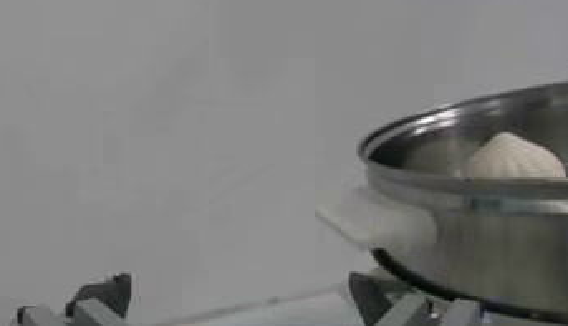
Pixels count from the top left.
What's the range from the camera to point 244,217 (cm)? 65.3
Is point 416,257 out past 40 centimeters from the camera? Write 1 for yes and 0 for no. 0
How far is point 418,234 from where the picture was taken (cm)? 30.7
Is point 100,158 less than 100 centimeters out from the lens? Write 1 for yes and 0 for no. 1
